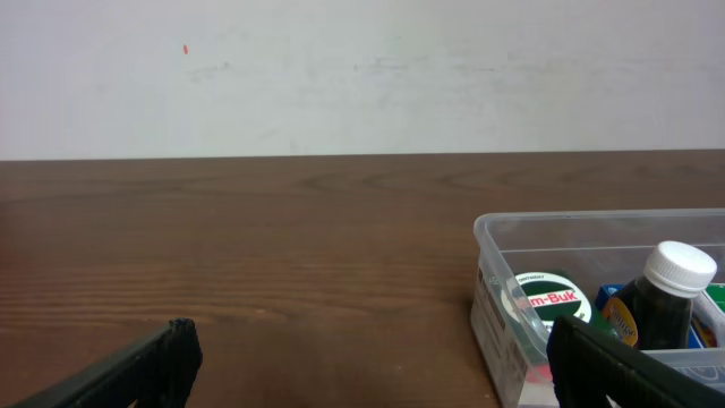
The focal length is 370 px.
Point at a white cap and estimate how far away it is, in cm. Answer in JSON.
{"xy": [681, 268], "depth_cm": 20.5}
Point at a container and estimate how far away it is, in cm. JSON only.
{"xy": [595, 244], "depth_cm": 29.8}
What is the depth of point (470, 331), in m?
0.306
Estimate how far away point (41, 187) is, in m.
0.505
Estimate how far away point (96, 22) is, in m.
0.484
